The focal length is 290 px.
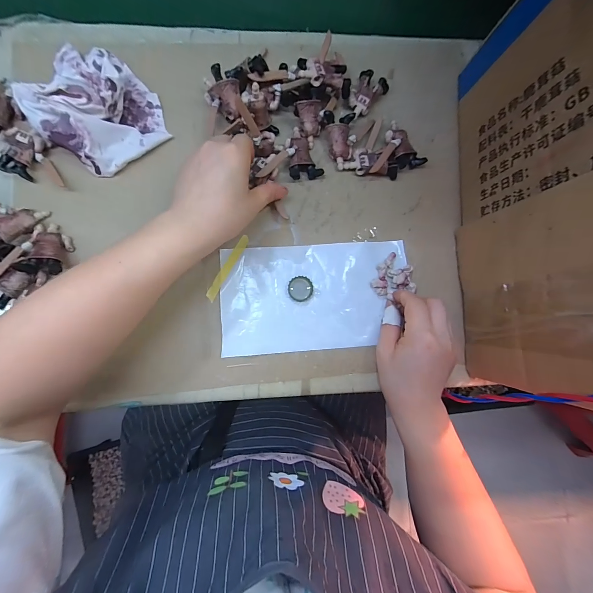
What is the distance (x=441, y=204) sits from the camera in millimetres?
359

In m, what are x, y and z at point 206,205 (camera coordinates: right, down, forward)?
(-0.076, -0.076, 0.237)

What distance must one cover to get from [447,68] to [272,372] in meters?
0.439

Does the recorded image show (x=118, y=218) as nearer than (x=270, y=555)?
No

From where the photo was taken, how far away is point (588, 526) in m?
1.288

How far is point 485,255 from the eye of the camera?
1.023ft

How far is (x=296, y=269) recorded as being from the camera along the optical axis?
0.332 metres

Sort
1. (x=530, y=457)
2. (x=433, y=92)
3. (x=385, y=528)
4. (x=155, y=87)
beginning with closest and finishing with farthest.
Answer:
(x=385, y=528), (x=155, y=87), (x=433, y=92), (x=530, y=457)

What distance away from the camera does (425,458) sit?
0.293 meters

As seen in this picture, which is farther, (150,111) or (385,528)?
(150,111)

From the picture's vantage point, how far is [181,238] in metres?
0.227

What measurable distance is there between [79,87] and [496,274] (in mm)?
454

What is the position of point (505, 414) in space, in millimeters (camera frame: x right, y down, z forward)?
(907, 514, 1312)

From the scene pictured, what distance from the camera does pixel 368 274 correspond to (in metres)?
0.343

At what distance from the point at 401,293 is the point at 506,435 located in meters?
1.469

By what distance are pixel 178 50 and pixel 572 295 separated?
467 mm

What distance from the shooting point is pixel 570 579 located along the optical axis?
125.3 cm

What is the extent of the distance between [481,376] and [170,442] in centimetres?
41.7

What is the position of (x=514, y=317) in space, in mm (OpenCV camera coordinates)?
(206, 19, 283)

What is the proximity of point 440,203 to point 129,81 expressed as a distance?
39.3 centimetres

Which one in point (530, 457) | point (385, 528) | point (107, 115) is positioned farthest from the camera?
point (530, 457)

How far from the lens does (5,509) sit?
0.168 metres

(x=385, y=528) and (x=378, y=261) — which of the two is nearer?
(x=385, y=528)
